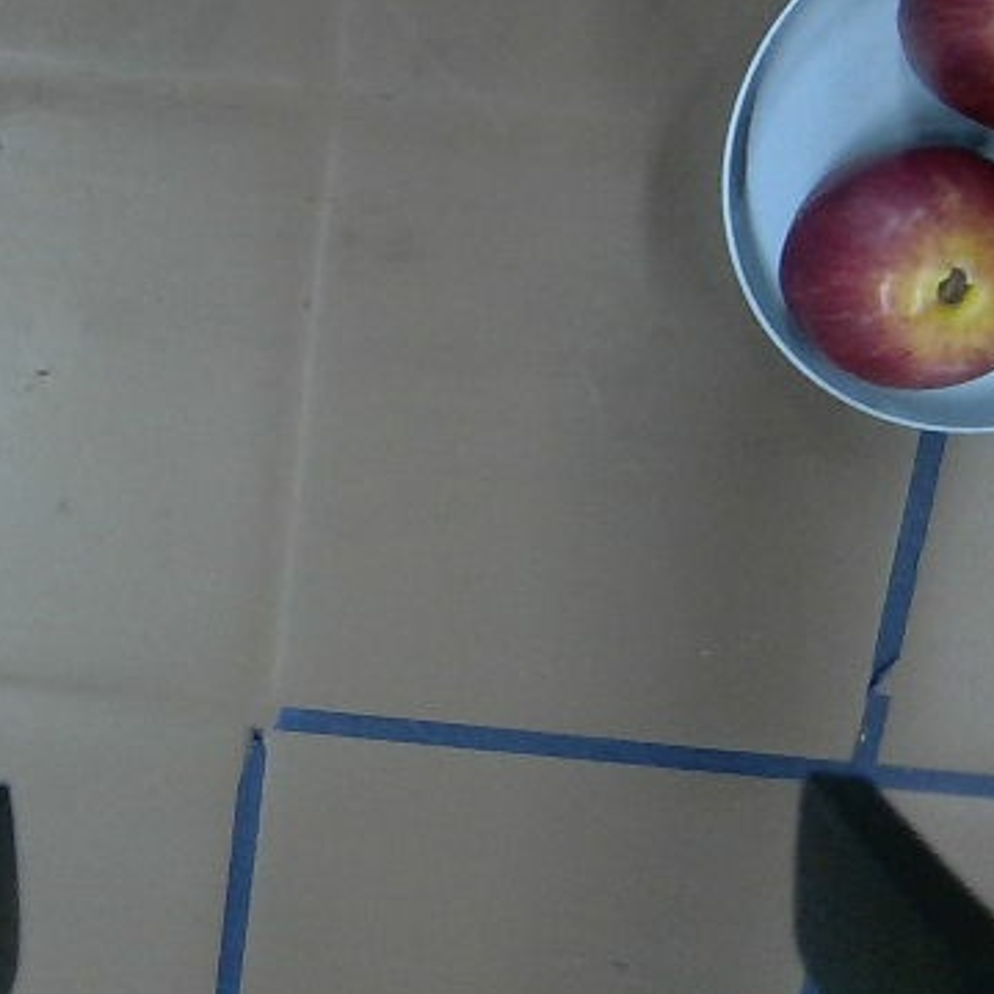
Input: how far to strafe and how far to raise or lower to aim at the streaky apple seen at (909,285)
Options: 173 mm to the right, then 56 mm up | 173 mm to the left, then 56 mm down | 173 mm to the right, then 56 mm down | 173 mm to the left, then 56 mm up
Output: 173 mm to the right, then 56 mm up
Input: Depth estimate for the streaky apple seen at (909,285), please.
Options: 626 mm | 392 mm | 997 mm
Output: 392 mm
